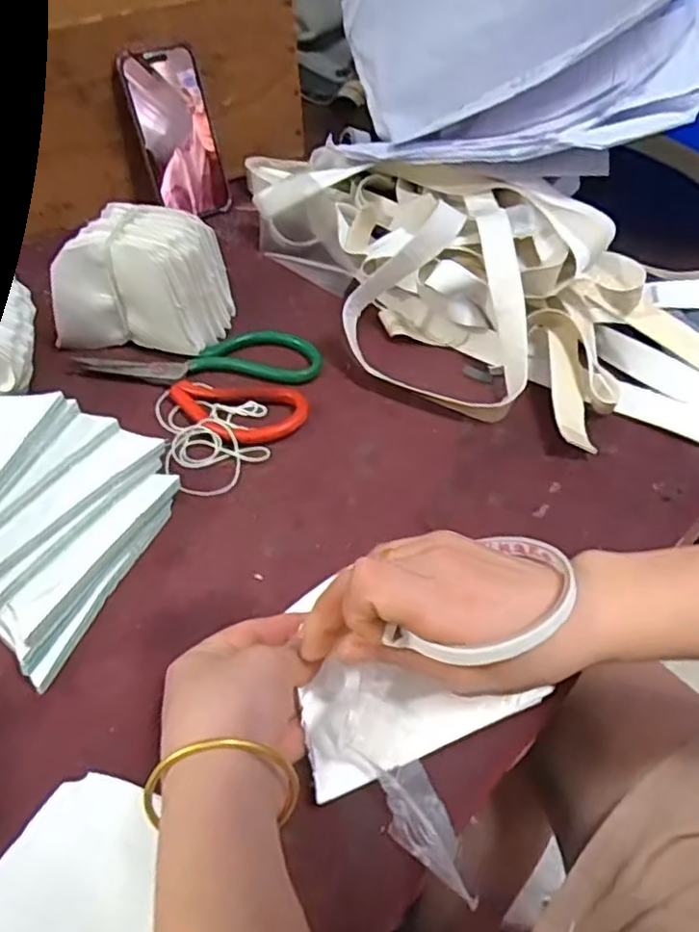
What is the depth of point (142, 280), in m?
0.49
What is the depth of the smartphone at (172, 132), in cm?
64.5
